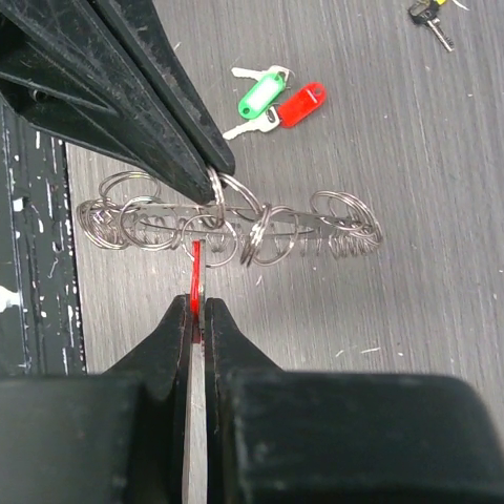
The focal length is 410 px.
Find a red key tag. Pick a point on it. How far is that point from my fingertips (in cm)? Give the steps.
Where the fingertips would meet: at (199, 306), depth ~ 14.9 cm
Red key tag: at (310, 97), depth ~ 36.3 cm
Forward = object depth - fingertip depth = 36.3 - 14.9 = 21.4 cm
Right of the fingertips ~ 9.5 cm
Down from the fingertips ~ -15.9 cm
Straight-line distance = sqrt(forward**2 + right**2 + down**2) = sqrt(21.4**2 + 9.5**2 + (-15.9)**2) = 28.3 cm
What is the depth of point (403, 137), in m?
0.359
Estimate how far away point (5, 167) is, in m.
0.421
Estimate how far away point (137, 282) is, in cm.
39.7
